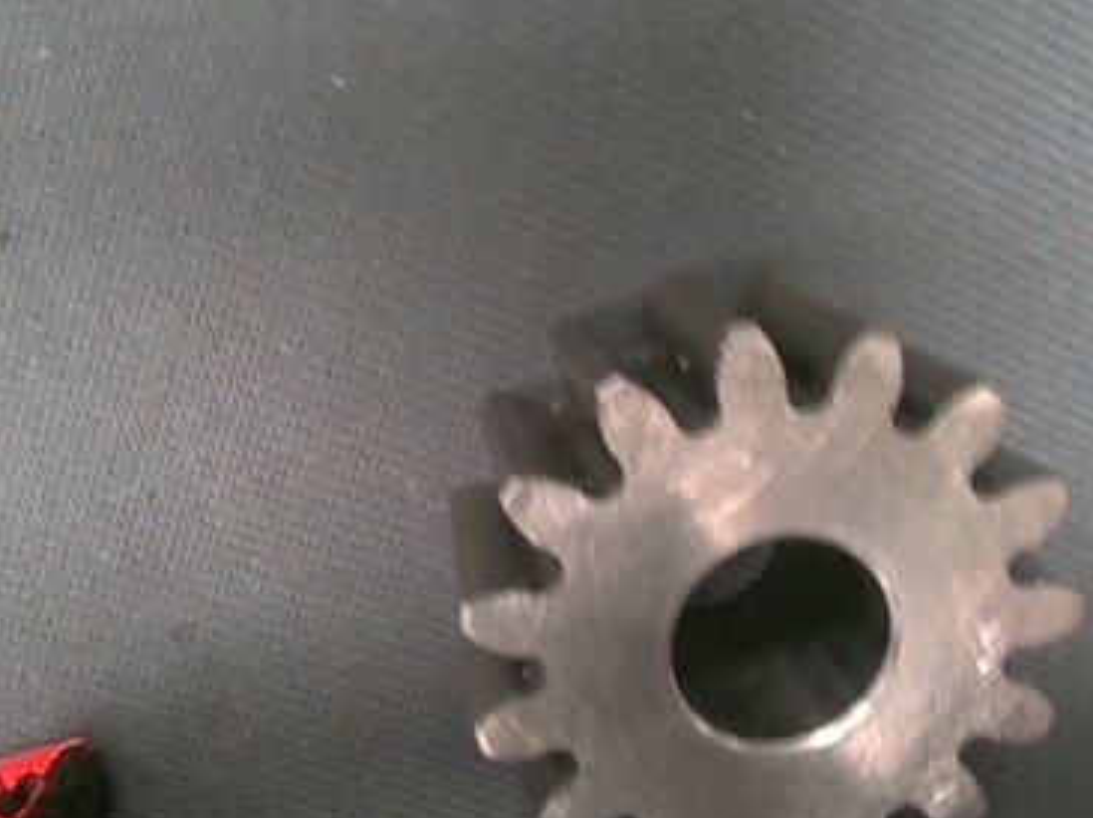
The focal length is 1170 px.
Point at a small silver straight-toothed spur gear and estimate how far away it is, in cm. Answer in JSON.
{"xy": [807, 646], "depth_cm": 9.2}
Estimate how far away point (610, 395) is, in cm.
7.4
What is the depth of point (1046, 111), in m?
0.096
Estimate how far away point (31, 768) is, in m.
0.091
